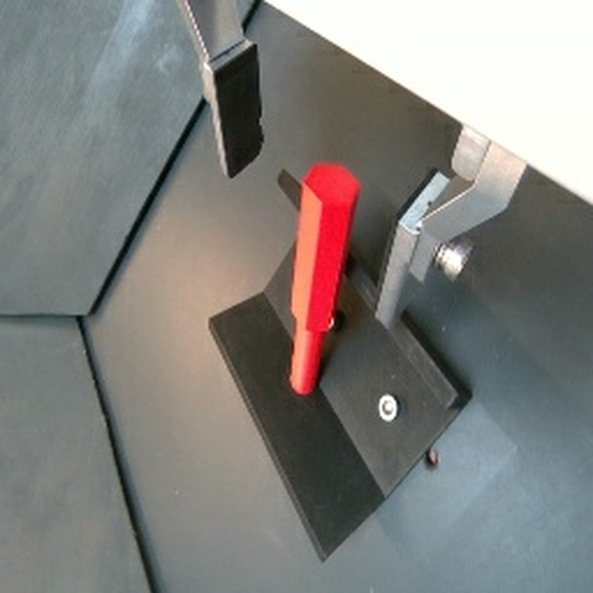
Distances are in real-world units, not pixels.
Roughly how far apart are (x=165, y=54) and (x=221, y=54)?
0.646ft

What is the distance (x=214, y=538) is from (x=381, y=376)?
146mm

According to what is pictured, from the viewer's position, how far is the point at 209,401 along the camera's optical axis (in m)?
0.265

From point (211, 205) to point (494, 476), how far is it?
0.234 meters

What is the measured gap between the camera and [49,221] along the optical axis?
1.093 feet

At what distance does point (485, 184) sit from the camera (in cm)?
8.4

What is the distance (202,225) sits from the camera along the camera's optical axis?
0.296m

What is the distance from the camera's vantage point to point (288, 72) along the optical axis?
268 millimetres

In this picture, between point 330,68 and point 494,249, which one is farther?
point 330,68

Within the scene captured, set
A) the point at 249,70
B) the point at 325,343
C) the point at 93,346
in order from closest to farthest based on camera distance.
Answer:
the point at 249,70 < the point at 325,343 < the point at 93,346

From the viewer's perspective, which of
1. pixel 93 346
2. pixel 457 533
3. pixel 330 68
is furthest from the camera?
pixel 93 346

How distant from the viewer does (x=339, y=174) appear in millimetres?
143

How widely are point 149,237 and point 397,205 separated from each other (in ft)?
0.747

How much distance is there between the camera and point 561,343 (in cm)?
15.9

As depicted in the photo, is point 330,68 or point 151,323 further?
point 151,323

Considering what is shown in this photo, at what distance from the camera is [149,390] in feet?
0.993

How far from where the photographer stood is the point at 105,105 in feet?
1.011

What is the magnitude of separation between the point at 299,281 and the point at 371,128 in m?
0.107

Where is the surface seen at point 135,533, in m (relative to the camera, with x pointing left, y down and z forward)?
(0.121, 0.140, 0.280)

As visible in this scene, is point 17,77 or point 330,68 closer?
point 330,68

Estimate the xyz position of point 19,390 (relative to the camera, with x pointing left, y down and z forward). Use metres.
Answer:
(0.246, 0.064, 0.326)

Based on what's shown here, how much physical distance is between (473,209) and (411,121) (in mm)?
139

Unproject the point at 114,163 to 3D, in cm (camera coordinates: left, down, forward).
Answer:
(15.6, -8.9, 32.0)
